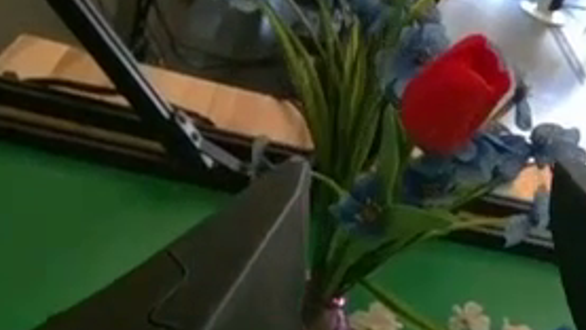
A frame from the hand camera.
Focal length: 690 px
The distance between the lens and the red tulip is 0.242m.
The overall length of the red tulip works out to 0.045m.
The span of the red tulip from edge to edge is 0.030m.
